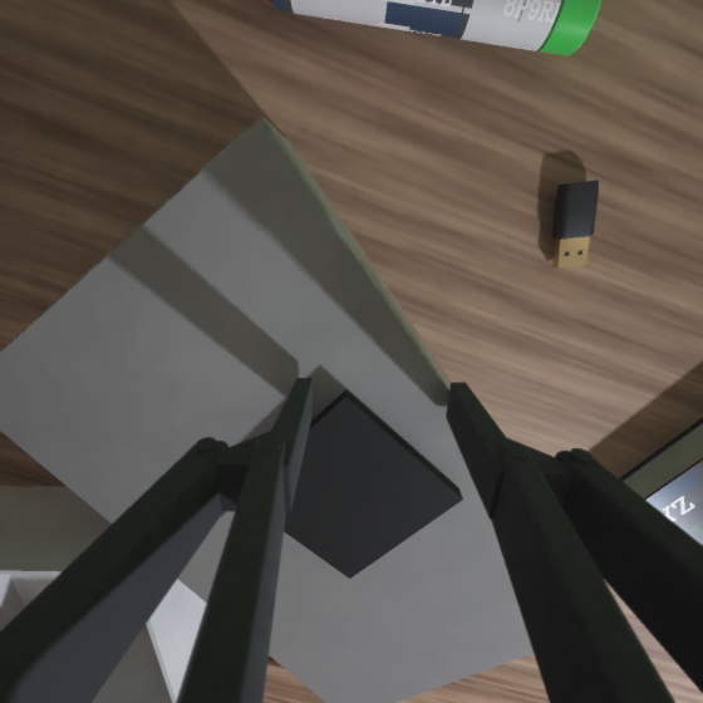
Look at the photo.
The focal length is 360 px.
The camera depth at the USB stick @ (574, 222) is 143 mm.
The camera depth at the spot at pixel (416, 165) is 145 mm.
The camera depth at the tile @ (362, 488) is 139 mm.
The camera depth at the box @ (226, 370) is 130 mm.
The camera depth at the spot at pixel (422, 96) is 136 mm.
The camera depth at the spot at pixel (106, 129) is 144 mm.
The range from the camera to the spot at pixel (97, 232) is 158 mm.
In this image, the depth of the spot at pixel (529, 74) is roughly 133 mm.
